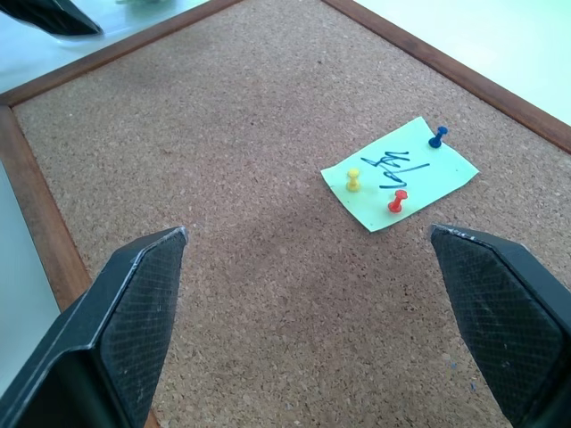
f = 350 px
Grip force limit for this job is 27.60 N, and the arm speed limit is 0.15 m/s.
**Question:** Which of the spot at (194, 390) or the green note near (400, 173) is the shorter distance from the camera?
**Answer:** the spot at (194, 390)

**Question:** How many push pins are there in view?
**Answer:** Three

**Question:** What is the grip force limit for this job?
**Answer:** 27.60 N

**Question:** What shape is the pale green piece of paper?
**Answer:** The pale green paper is roughly rectangular.

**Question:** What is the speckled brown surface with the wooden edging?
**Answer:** A cork board

